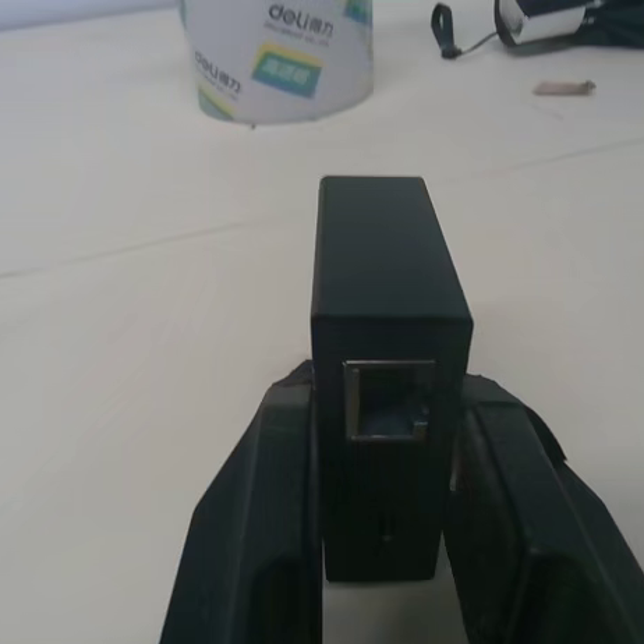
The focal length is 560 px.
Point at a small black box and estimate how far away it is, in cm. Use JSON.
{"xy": [388, 349], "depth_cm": 7.0}
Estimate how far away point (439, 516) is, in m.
0.08
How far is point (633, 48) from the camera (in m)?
0.33
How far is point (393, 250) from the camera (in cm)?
8.2
